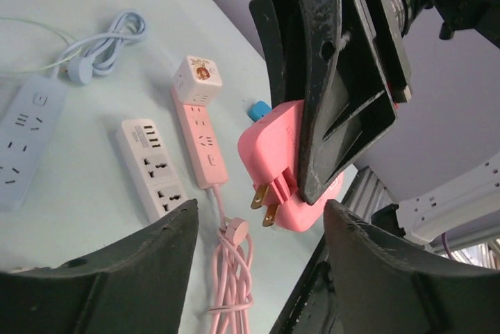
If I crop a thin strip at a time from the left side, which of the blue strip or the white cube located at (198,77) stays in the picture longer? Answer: The white cube.
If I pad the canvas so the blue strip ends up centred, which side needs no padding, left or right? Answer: Right.
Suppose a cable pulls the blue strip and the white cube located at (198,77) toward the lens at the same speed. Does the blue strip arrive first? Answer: Yes.
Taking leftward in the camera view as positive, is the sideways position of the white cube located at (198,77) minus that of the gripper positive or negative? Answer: Positive.
